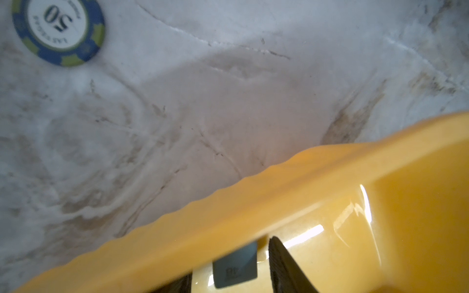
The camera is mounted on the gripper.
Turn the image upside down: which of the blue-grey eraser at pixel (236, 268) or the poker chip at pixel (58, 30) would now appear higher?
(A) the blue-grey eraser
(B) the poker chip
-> A
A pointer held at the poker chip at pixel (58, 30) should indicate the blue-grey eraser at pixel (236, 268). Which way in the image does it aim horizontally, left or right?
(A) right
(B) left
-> A
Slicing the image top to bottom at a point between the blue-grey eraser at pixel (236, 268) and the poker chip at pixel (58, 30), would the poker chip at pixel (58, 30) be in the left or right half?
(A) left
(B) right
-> A
